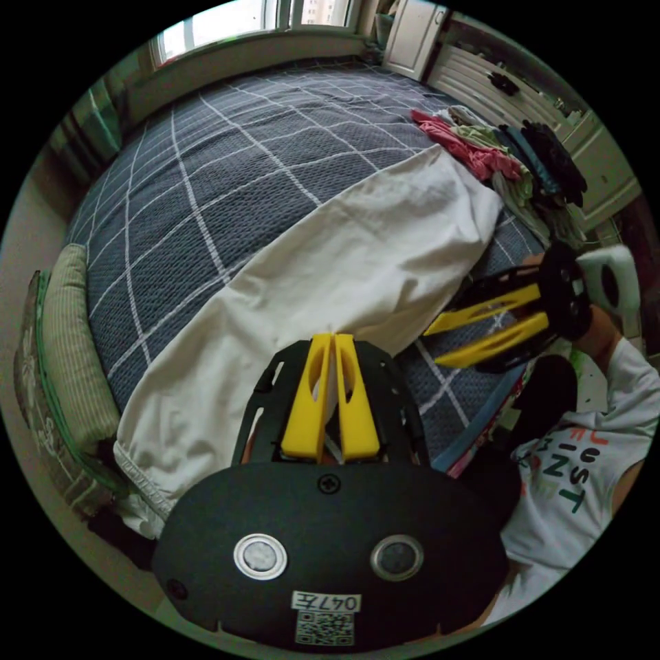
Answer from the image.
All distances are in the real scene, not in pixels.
Euclidean the spot at (220, 434)–the spot at (484, 232): 0.658 m
front-most of the spot at (220, 434), the spot at (416, 388): The spot at (220, 434)
distance from camera to the spot at (282, 191): 0.288 m
line length the spot at (282, 191) to the spot at (178, 455): 0.464 m
range the spot at (416, 388) to the spot at (406, 328): 0.089 m
